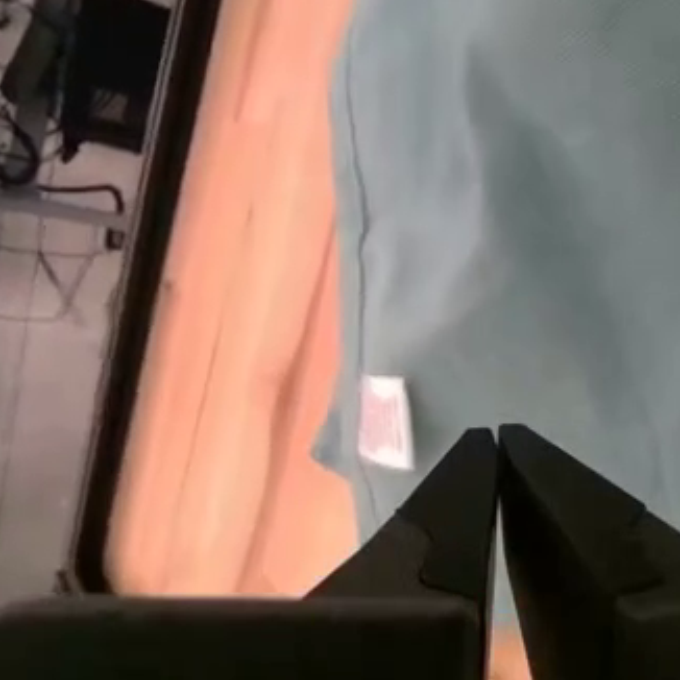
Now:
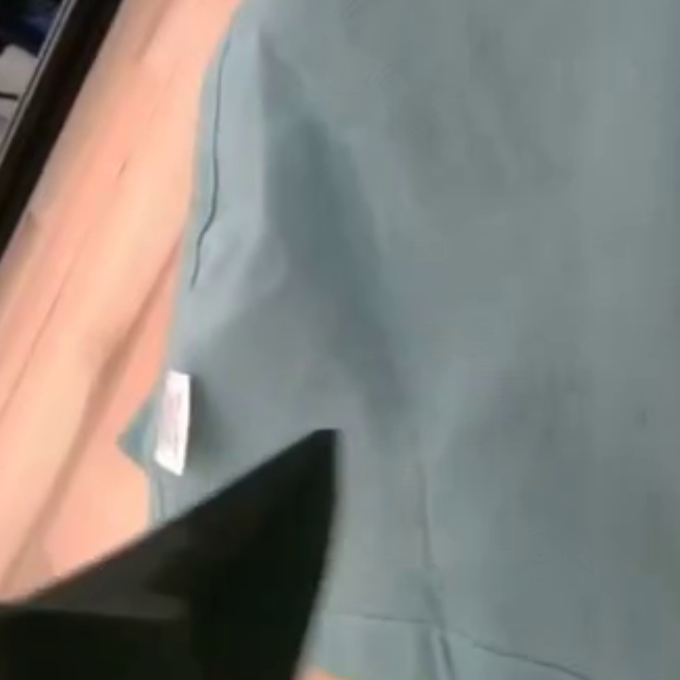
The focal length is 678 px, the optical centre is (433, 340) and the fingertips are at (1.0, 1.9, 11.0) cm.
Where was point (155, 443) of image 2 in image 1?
[359, 450]
